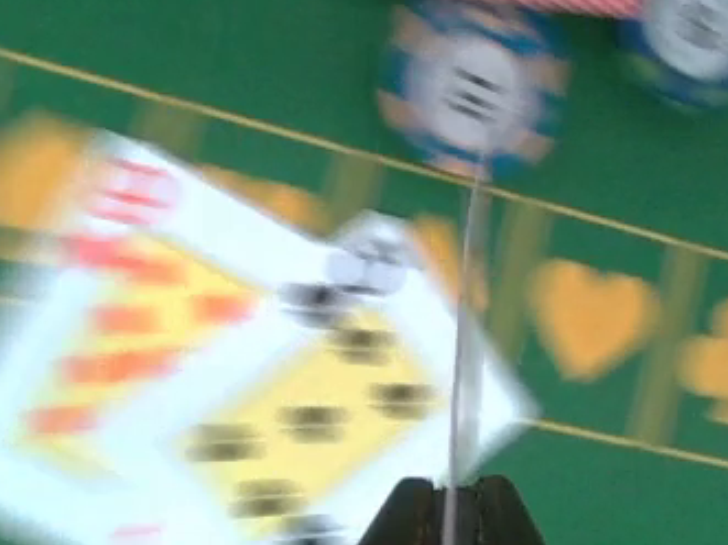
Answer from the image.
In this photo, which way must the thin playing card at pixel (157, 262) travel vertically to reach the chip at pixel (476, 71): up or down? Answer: Up
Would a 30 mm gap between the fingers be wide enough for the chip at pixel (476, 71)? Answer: No
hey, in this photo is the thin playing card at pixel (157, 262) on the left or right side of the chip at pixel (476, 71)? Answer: Left
